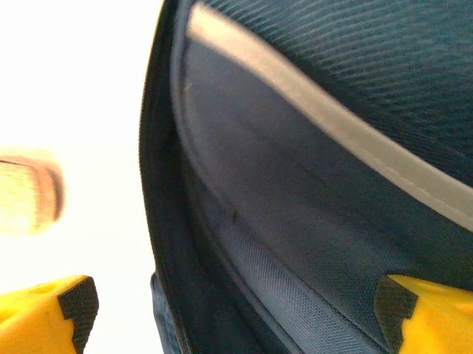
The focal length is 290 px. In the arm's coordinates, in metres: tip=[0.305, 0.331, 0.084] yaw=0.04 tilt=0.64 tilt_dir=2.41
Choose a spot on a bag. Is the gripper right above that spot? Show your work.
Bag: at (295, 221)
Spot straight below the gripper: (266, 268)
Error right in the picture ≈ 0.014 m
Error up in the picture ≈ 0.019 m
Picture right, in the arm's axes = (cos(yaw), sin(yaw)) = (cos(0.04), sin(0.04)) = (0.999, 0.040)
Picture up, in the arm's axes = (-sin(yaw), cos(yaw)) = (-0.040, 0.999)
Move = error right × picture right + error up × picture up = 0.014 × (0.999, 0.040) + 0.019 × (-0.040, 0.999) = (0.013, 0.020) m
Goal = tip + move = (0.305, 0.331) + (0.013, 0.020) = (0.318, 0.351) m
Distance to move = √(0.013² + 0.020²) = 0.024 m
Lined up (within 0.02 m)? 0.024 ≥ 0.02, so no
